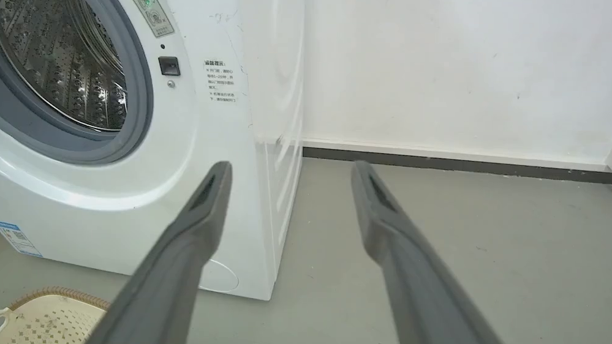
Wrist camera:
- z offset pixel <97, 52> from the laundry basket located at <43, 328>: 14.7 centimeters.
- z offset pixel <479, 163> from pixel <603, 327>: 32.0 centimeters.
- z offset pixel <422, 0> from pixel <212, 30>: 40.4 centimeters.
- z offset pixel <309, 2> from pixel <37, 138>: 27.1 centimeters.
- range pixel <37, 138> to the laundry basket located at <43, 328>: 32.3 centimeters.
